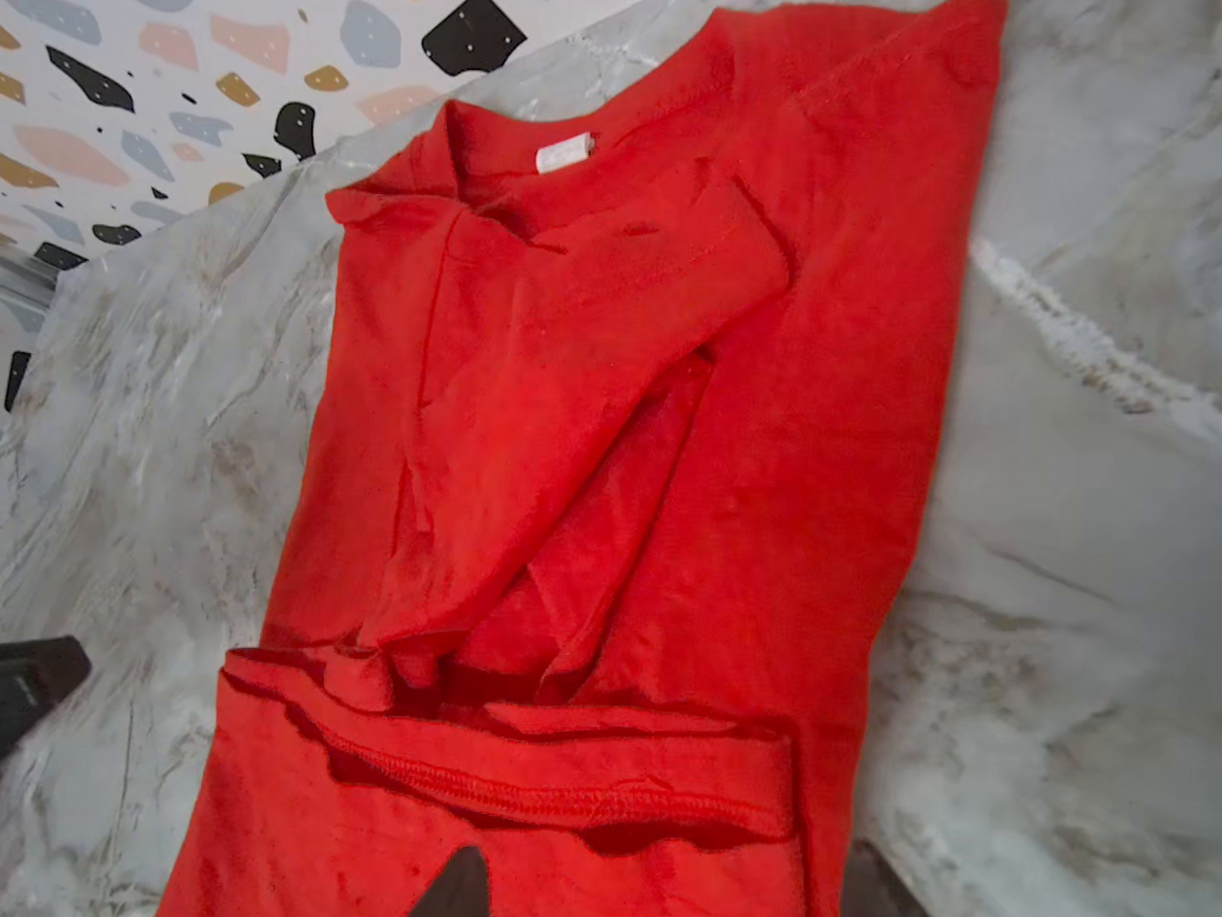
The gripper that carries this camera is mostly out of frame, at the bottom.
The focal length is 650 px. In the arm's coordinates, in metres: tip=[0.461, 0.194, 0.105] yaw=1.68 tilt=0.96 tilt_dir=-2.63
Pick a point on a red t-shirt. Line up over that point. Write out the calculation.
Red t-shirt: at (624, 436)
Spot straight below the gripper: (794, 846)
Gap right in the image ≈ -0.052 m
Gap up in the image ≈ 0.113 m
Image right, in the arm's axes = (cos(yaw), sin(yaw)) = (cos(1.68), sin(1.68)) = (-0.109, 0.994)
Image up, in the arm's axes = (-sin(yaw), cos(yaw)) = (-0.994, -0.109)
Move = gap right × image right + gap up × image up = -0.052 × (-0.109, 0.994) + 0.113 × (-0.994, -0.109) = (-0.107, -0.064) m
New position = tip + move = (0.461, 0.194) + (-0.107, -0.064) = (0.354, 0.130) m
Distance to move = √((-0.107)² + (-0.064)²) = 0.125 m
Already lined up (within 0.02 m)? 0.125 ≥ 0.02, so no
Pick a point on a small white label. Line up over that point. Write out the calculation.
Small white label: at (565, 153)
Spot straight below the gripper: (794, 846)
Gap right in the image ≈ -0.080 m
Gap up in the image ≈ 0.242 m
Image right, in the arm's axes = (cos(yaw), sin(yaw)) = (cos(1.68), sin(1.68)) = (-0.109, 0.994)
Image up, in the arm's axes = (-sin(yaw), cos(yaw)) = (-0.994, -0.109)
Move = gap right × image right + gap up × image up = -0.080 × (-0.109, 0.994) + 0.242 × (-0.994, -0.109) = (-0.232, -0.106) m
New position = tip + move = (0.461, 0.194) + (-0.232, -0.106) = (0.229, 0.088) m
Distance to move = √((-0.232)² + (-0.106)²) = 0.255 m
Already lined up (within 0.02 m)? 0.255 ≥ 0.02, so no
